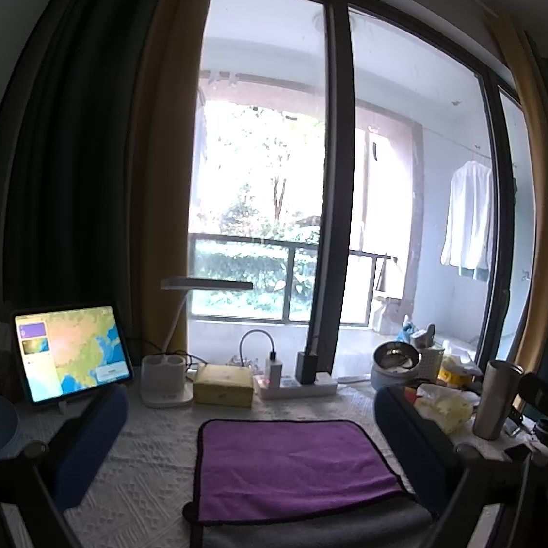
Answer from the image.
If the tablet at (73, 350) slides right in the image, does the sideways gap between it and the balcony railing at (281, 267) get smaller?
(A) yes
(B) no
A

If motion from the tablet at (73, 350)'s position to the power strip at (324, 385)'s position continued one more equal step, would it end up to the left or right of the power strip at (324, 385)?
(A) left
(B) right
B

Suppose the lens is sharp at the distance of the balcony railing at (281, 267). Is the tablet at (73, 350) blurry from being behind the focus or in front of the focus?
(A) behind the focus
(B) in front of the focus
B

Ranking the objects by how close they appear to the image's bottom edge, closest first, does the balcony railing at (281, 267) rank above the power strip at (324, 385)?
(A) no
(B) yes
A

